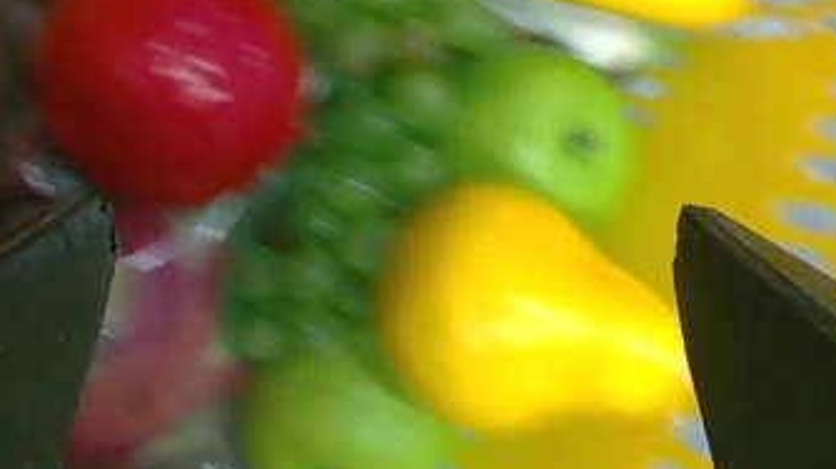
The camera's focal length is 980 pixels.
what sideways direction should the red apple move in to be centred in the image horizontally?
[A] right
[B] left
[A]
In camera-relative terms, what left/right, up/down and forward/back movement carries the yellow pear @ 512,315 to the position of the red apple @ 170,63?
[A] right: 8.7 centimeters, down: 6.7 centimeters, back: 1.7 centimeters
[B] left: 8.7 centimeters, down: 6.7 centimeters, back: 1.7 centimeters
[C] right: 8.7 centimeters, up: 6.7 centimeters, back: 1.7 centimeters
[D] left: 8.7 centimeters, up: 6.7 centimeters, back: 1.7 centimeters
[D]
